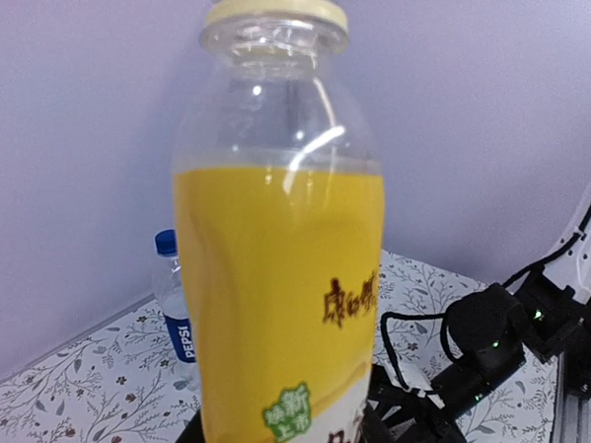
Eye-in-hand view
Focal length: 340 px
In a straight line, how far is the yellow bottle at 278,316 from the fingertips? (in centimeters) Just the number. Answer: 6.1
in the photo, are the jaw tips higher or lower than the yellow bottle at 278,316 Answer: lower
